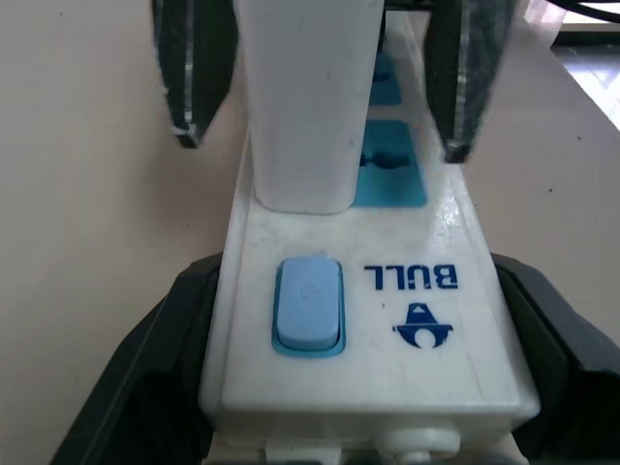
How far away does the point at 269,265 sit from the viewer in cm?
7.9

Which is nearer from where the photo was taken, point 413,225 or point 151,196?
point 413,225

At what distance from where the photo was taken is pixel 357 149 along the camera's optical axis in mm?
82

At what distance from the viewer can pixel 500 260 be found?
84mm

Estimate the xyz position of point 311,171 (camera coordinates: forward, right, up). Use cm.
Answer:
(8.2, 0.0, 1.3)

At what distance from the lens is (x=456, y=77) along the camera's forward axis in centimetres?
7.4

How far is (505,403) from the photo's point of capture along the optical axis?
0.063 meters

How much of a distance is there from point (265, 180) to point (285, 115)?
17 mm

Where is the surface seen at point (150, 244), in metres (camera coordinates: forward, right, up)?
(0.119, -0.050, -0.003)

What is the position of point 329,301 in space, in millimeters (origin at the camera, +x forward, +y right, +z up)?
(70, 4, -12)

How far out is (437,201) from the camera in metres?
0.089

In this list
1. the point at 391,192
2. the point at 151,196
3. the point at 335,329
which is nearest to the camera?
the point at 335,329

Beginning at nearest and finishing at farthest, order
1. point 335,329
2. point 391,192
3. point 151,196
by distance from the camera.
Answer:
1. point 335,329
2. point 391,192
3. point 151,196

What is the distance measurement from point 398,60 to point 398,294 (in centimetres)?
9.1

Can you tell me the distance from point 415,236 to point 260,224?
35 millimetres

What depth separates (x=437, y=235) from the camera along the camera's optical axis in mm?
85

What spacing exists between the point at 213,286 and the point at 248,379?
2.3 centimetres

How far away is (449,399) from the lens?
0.063 meters

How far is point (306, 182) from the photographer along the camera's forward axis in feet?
0.274

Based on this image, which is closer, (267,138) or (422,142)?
(267,138)

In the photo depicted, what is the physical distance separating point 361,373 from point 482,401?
2.1cm
